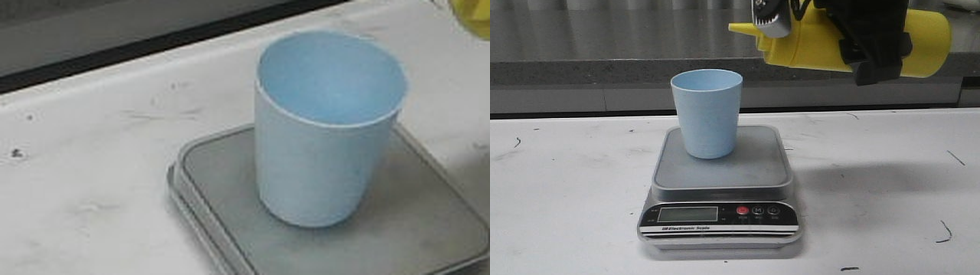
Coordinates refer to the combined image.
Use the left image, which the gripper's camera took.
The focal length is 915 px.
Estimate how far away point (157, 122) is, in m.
0.607
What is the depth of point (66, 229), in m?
0.539
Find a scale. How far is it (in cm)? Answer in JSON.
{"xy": [404, 242], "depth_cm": 48.9}
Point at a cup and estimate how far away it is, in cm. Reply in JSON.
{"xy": [329, 130], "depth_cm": 42.6}
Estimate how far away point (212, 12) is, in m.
0.664
